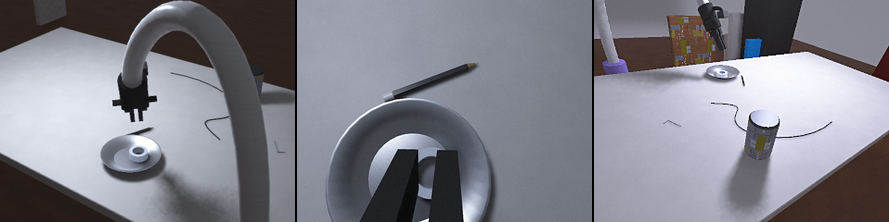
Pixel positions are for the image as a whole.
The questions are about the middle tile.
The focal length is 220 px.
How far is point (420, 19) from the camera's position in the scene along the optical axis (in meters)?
0.291

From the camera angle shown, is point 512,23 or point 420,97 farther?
point 512,23

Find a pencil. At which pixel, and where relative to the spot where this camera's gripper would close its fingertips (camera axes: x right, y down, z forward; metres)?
[427, 82], offset (-0.011, -0.065, 0.141)

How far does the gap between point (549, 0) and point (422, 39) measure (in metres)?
0.192

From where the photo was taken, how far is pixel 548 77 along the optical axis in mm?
280

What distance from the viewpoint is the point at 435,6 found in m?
0.298

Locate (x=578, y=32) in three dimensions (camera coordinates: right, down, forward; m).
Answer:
(0.184, -0.108, 0.302)

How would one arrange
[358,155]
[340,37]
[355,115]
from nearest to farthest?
[358,155] → [355,115] → [340,37]

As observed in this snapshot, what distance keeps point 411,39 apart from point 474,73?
0.303ft

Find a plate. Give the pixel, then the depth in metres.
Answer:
[405,131], 0.244 metres

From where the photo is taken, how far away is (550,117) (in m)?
0.266

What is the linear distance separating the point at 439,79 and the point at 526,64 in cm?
11.6

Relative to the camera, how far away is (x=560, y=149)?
0.256 metres

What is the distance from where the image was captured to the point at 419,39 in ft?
0.926

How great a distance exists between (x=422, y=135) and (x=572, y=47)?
0.232m

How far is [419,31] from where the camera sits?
286mm

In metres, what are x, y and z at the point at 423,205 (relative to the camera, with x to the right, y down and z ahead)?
(-0.022, 0.097, 0.226)

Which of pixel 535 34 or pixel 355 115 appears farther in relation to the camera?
pixel 535 34

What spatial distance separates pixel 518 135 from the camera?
0.257 metres
